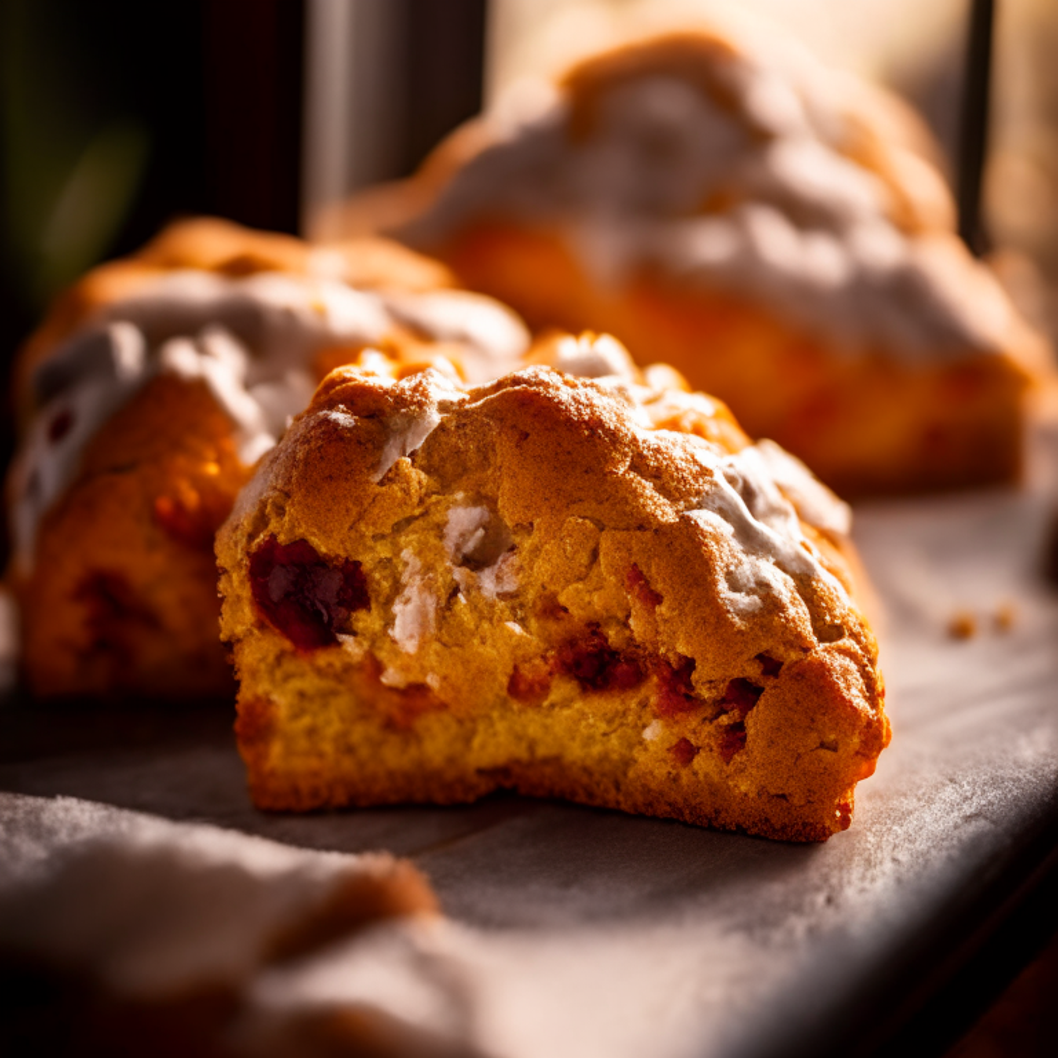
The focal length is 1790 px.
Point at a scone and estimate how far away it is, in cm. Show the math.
Pixel: (743, 251)
Opposite edges: (473, 124), (1029, 383)
Size in pixels = √((1029 - 473)² + (383 - 124)²) = 613 px
Physical size ≈ 9.7 cm
Distance from the camera = focal length · physical size / size in pixels = 1790 · 9.7 / 613 = 28.3 cm
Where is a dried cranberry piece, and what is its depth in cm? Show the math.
Pixel: (305, 591)
Opposite edges: (250, 559), (347, 616)
Size in pixels = √((347 - 250)² + (616 - 559)²) = 113 px
Physical size ≈ 1.3 cm
Distance from the camera = focal length · physical size / size in pixels = 1790 · 1.3 / 113 = 20.6 cm
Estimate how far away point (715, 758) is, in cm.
19.5
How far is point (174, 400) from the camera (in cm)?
23.1
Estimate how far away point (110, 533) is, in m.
0.228
